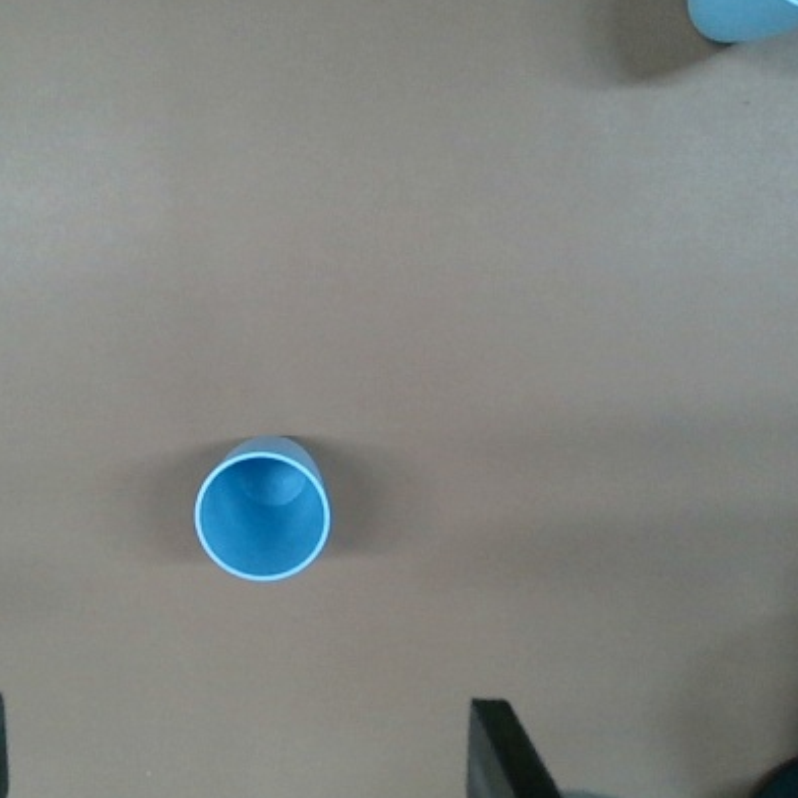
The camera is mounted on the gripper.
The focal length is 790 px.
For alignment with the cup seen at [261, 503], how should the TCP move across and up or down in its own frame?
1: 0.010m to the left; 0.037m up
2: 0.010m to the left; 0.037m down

2: 0.010m to the left; 0.037m down

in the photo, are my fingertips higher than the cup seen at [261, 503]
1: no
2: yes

1: no

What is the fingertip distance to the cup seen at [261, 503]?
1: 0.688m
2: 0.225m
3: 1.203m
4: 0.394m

4: 0.394m

